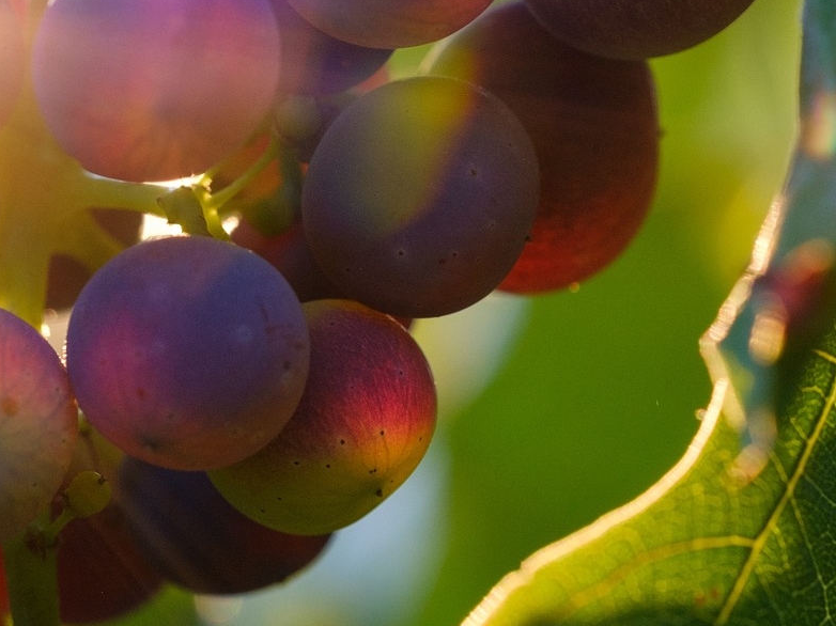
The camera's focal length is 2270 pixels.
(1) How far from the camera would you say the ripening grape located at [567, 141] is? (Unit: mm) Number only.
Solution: 137
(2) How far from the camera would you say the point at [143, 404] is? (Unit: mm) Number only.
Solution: 115
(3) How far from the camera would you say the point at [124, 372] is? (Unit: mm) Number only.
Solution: 116
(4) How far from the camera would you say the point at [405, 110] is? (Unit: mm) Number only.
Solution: 124
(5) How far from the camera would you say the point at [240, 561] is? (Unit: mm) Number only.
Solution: 142
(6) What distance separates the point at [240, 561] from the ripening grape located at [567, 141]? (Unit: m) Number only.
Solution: 0.033
